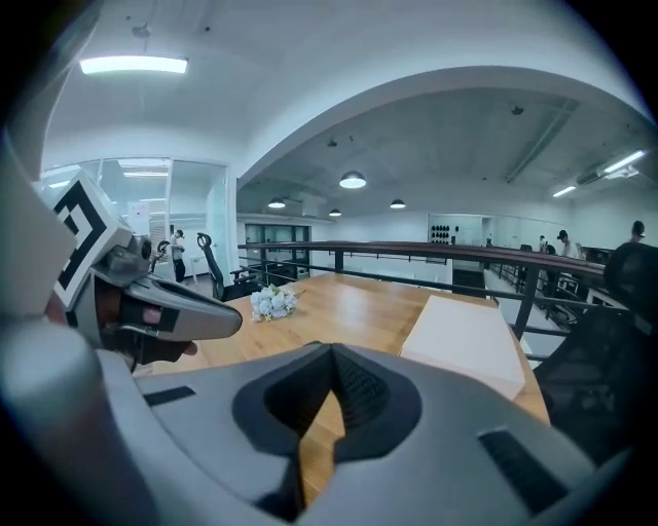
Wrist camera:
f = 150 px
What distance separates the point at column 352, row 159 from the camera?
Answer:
around 356.9cm
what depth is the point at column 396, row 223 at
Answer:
around 535.5cm
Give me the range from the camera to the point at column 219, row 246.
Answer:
around 243.1cm
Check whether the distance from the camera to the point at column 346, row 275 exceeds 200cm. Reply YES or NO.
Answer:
NO
